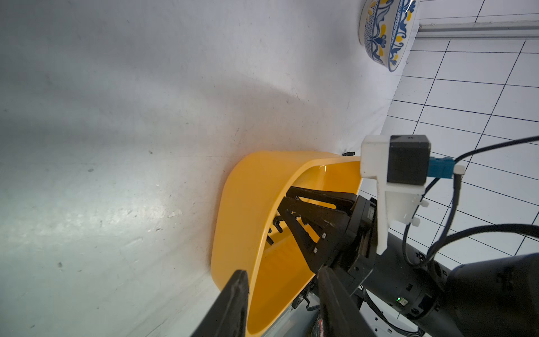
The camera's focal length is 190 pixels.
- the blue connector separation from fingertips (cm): 13.8
